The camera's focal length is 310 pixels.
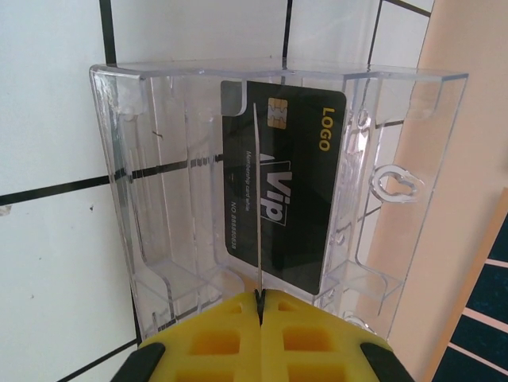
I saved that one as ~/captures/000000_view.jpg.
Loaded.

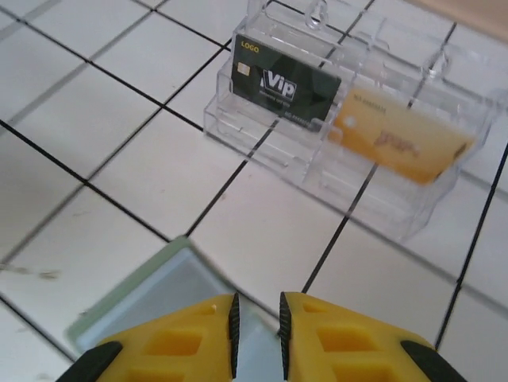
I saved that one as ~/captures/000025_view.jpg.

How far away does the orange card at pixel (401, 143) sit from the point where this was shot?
About 23.1 cm
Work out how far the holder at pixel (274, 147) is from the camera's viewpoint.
About 28.5 cm
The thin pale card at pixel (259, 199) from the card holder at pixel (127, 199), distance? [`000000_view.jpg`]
About 6.1 cm
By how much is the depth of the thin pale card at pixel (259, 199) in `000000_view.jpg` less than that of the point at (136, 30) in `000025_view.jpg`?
20.3 cm
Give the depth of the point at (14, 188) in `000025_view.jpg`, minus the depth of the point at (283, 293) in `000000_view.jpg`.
17.1 cm
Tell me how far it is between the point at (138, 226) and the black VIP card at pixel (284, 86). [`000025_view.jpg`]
About 16.2 cm
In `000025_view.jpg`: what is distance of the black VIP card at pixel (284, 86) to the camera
About 24.9 cm
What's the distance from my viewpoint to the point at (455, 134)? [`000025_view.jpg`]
About 20.7 cm
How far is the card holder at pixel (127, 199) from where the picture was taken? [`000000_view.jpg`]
About 14.3 cm
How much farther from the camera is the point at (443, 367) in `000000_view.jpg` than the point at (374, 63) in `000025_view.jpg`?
6.6 cm
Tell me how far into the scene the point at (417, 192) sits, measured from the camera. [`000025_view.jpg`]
About 27.3 cm
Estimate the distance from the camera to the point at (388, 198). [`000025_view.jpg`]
About 26.9 cm
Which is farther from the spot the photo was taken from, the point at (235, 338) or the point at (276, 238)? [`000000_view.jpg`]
The point at (276, 238)
